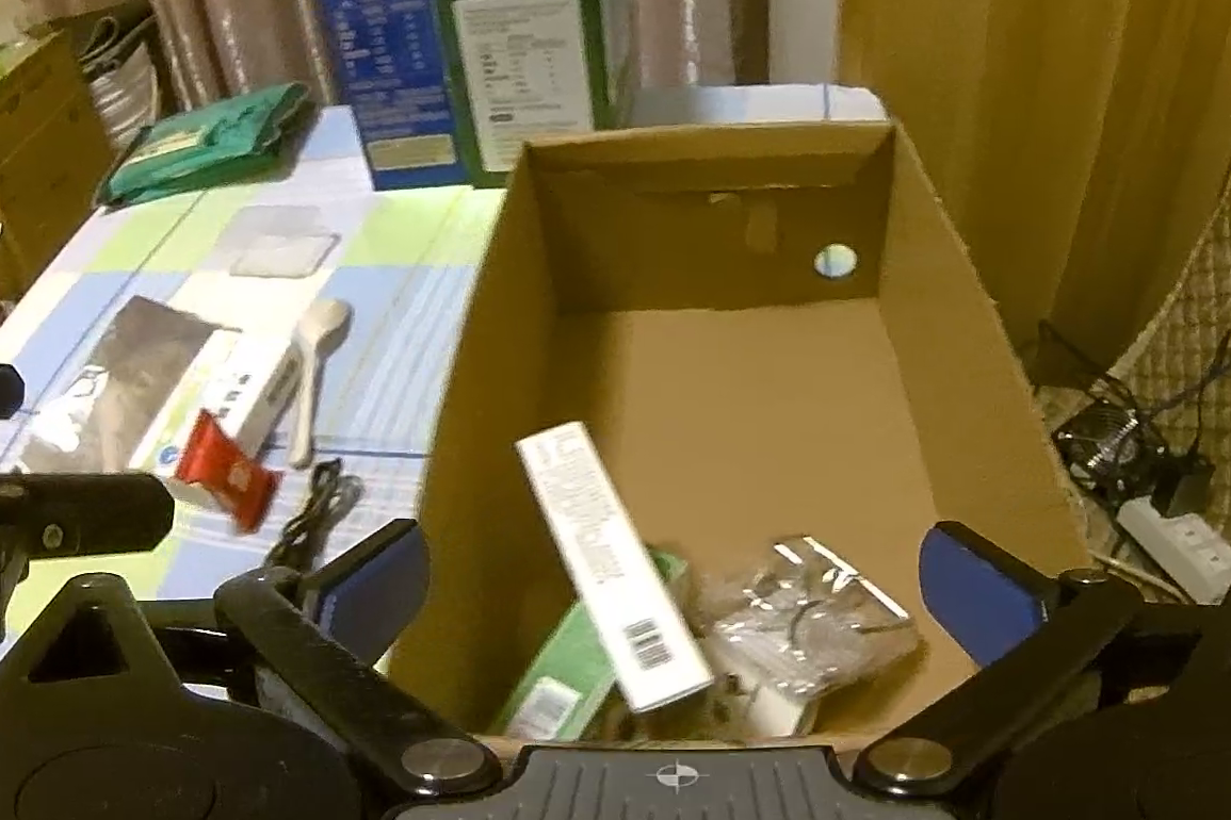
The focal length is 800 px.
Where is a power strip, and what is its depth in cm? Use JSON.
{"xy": [1180, 540], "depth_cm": 65.3}
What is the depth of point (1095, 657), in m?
0.068
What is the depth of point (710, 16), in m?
1.464
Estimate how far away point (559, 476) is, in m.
0.298
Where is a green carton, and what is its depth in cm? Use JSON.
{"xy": [570, 667], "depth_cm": 27.7}
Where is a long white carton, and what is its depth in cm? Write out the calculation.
Location: (614, 572)
Endpoints: (573, 583), (647, 549)
Size in the image = √((647 - 573)² + (583 - 549)²) = 81 px
Actual size ≈ 2.8 cm
Depth = focal length × actual size / size in the image = 800 × 2.8 / 81 = 27.7 cm
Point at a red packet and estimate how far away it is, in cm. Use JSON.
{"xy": [224, 471], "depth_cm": 38.5}
